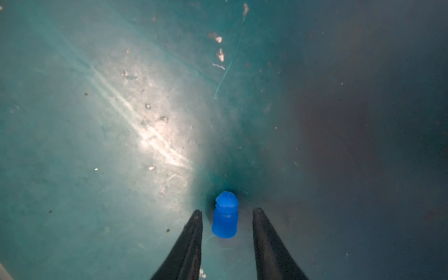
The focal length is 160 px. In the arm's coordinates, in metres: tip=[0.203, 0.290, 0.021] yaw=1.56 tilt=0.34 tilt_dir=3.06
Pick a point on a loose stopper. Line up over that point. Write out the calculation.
Loose stopper: at (224, 216)
Going straight down, the gripper lands at: (225, 220)
Error right in the image ≈ 0.000 m
Error up in the image ≈ 0.004 m
Image right, in the arm's axes = (cos(yaw), sin(yaw)) = (cos(1.56), sin(1.56)) = (0.011, 1.000)
Image up, in the arm's axes = (-sin(yaw), cos(yaw)) = (-1.000, 0.011)
Move = error right × image right + error up × image up = 0.000 × (0.011, 1.000) + 0.004 × (-1.000, 0.011) = (-0.004, 0.000) m
Target = tip + move = (0.203, 0.290) + (-0.004, 0.000) = (0.199, 0.290) m
Length of the move = √((-0.004)² + 0.000²) = 0.004 m
Lined up to begin with (within 0.02 m)? 0.004 < 0.02, so yes
